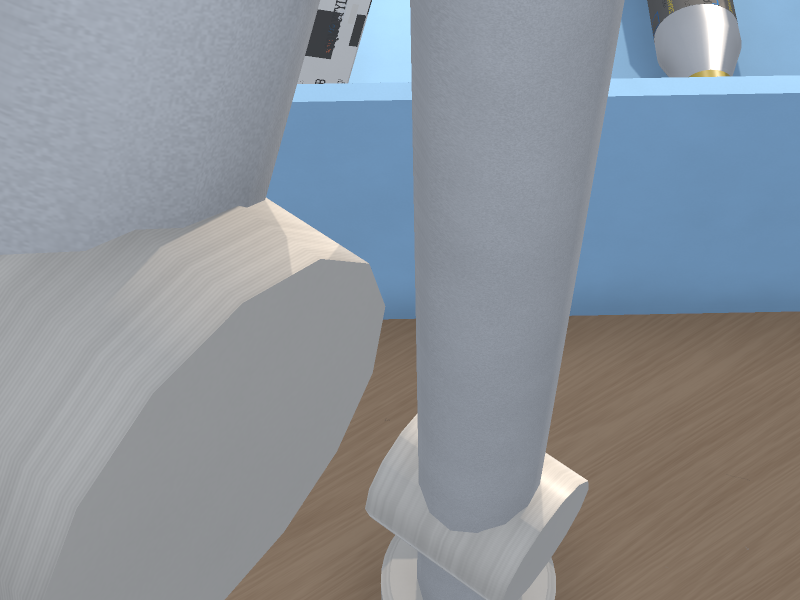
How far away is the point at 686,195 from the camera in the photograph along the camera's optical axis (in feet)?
1.972

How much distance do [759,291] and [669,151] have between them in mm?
131

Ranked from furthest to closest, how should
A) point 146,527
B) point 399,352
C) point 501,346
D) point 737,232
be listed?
point 399,352 > point 737,232 > point 501,346 > point 146,527

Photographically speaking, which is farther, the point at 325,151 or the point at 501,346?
the point at 325,151

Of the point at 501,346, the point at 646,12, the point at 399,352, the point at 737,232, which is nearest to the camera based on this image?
the point at 501,346

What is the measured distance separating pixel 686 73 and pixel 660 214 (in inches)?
5.90

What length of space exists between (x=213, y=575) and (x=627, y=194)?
0.459m

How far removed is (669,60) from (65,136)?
64.8 centimetres

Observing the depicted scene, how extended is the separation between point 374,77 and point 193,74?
650 mm

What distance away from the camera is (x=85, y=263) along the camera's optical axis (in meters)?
0.134

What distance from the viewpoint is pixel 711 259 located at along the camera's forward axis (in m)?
0.645

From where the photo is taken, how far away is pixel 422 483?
18.71 inches

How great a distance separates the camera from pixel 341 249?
0.153 metres

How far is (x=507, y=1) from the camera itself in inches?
9.79

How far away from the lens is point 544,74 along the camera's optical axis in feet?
0.875

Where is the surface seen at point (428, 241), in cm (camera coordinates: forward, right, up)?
(33.4, 0.7, 1.5)

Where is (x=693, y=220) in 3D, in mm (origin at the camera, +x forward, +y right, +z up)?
(618, 137, 37)

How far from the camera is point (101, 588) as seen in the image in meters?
0.140

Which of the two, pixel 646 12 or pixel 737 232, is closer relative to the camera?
pixel 737 232

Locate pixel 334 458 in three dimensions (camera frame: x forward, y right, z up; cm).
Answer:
(64.3, -3.2, -7.7)

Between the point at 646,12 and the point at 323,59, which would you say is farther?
the point at 646,12

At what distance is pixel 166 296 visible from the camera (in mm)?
132

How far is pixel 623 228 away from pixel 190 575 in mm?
485
